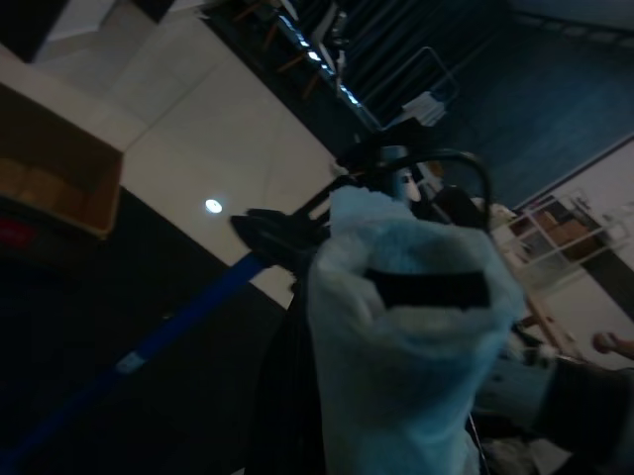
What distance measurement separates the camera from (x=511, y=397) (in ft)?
0.860

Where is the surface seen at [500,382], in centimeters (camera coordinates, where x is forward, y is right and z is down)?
(26.2, 11.8, 9.8)

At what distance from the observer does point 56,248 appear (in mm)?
744

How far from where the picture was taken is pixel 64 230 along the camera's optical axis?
71.1 cm

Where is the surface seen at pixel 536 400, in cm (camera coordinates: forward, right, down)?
(26.0, 14.1, 10.9)

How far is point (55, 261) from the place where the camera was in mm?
774

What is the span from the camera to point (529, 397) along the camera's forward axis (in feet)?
0.853

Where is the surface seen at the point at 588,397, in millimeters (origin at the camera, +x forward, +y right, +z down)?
(259, 175, 107)

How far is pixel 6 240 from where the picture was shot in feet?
2.357

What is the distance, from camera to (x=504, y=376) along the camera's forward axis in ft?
0.856

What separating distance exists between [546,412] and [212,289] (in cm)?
25.4

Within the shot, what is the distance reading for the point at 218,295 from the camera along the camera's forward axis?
0.323 m

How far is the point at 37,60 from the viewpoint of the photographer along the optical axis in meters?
1.307
